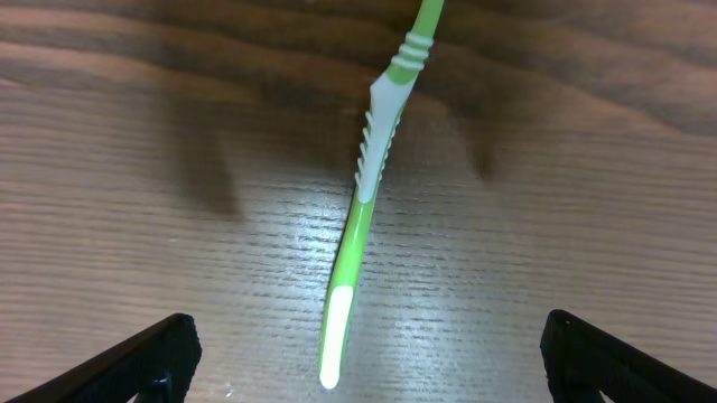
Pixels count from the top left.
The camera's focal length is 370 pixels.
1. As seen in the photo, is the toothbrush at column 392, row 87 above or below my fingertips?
above
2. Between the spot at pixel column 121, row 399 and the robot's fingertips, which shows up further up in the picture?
the robot's fingertips
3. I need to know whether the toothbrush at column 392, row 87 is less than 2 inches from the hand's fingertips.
nope
